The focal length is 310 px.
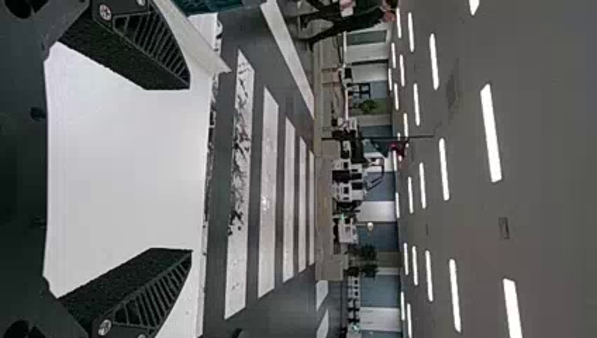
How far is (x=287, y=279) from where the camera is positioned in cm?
411.6

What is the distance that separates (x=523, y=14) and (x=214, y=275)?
3.879 meters

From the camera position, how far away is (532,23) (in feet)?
9.721

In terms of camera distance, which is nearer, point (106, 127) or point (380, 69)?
point (106, 127)

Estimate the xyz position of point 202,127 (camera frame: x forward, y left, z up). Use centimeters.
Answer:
(60.9, 20.2, 8.0)

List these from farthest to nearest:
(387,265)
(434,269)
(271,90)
1. (387,265)
2. (434,269)
3. (271,90)

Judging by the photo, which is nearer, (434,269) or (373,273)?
(434,269)

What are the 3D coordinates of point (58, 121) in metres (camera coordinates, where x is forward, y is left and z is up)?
(0.320, 0.259, 0.049)

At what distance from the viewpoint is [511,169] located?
3430mm

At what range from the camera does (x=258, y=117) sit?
319.2 centimetres

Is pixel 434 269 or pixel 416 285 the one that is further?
pixel 416 285

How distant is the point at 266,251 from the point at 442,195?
15.214 ft

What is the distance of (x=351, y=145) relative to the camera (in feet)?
32.931

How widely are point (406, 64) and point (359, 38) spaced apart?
4.318 meters

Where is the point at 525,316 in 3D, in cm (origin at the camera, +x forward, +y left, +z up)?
(321.1, -235.8, -157.5)

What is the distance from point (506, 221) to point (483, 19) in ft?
8.926

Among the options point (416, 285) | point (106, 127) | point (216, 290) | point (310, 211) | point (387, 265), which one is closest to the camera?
point (106, 127)

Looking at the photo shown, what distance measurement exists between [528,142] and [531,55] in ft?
2.837

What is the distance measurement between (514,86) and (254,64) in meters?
2.832

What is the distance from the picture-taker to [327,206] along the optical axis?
25.023 ft

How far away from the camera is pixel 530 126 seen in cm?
304.3

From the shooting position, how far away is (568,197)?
2509 millimetres

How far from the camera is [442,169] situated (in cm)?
624.4
